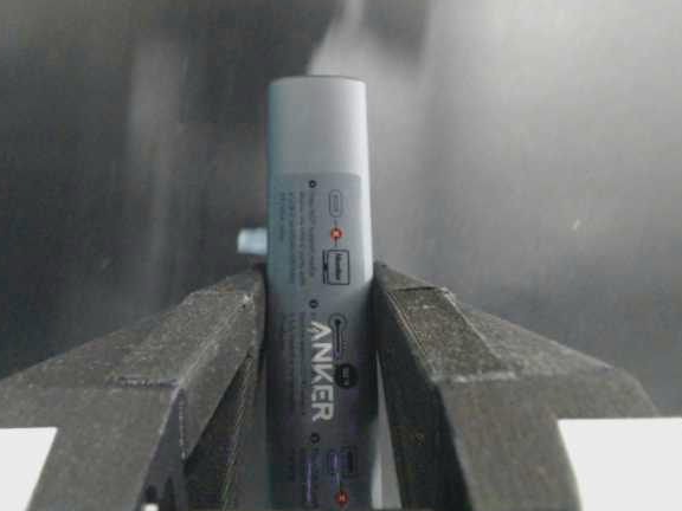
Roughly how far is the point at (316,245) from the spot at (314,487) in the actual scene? 1.8 inches.
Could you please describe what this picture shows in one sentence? A long grey object with "ANKER" and small diagrams printed on it sits between two dark gripper fingers, above a dark grey, shiny surface.
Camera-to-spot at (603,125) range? 8.5 inches.
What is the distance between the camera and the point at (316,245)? 5.7 inches.
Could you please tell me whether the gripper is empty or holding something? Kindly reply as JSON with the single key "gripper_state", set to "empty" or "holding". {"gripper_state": "holding"}
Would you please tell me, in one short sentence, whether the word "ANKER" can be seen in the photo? Yes, the word "ANKER" can be seen in the photo.
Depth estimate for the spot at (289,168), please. 5.9 inches.
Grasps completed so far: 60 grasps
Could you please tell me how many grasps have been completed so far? 60 grasps
